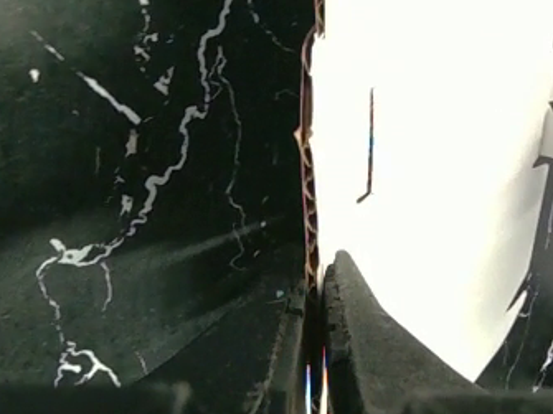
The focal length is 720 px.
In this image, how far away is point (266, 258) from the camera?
0.682 feet

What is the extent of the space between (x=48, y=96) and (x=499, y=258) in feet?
0.672

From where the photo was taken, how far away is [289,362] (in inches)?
3.52

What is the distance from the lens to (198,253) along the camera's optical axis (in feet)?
0.619

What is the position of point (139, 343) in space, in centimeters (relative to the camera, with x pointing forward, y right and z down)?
(18.8, -3.5, 3.5)

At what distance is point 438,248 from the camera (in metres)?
0.239

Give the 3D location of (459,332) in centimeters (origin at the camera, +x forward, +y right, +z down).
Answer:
(28.0, 7.3, 4.9)

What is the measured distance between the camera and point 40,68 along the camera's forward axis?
0.459 ft

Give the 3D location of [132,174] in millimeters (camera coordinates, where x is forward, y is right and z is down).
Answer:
(165, -32, -8)

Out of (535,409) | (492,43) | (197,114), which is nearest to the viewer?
(535,409)

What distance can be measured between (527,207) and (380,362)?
233mm

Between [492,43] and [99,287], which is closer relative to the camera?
[99,287]

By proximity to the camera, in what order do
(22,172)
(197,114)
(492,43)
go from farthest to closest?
(492,43)
(197,114)
(22,172)

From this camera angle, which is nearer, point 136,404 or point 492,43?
point 136,404

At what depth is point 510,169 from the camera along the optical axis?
26.6 cm

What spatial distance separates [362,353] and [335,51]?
0.065 meters

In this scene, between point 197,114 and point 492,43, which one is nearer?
point 197,114

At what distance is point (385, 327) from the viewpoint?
0.317 feet

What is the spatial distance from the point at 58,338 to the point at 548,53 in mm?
195

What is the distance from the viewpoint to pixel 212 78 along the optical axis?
167mm

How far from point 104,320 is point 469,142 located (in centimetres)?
12.8

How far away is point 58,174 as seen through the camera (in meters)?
0.152

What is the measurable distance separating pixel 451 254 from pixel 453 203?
0.072ft
